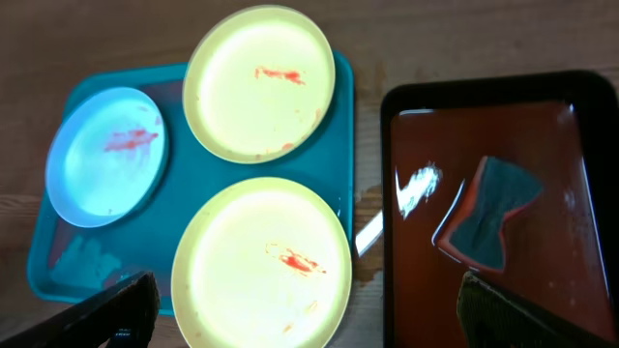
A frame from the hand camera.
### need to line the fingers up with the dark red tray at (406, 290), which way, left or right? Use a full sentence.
To reach the dark red tray at (406, 290), the hand has to go right.

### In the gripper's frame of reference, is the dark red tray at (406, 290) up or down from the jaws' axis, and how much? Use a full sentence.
The up/down offset of the dark red tray at (406, 290) from the tool axis, in the gripper's frame, is 14.7 cm down.

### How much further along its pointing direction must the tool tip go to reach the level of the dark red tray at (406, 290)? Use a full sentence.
Moving straight along its axis, the tool tip reaches the level of the dark red tray at (406, 290) after 14.6 cm.

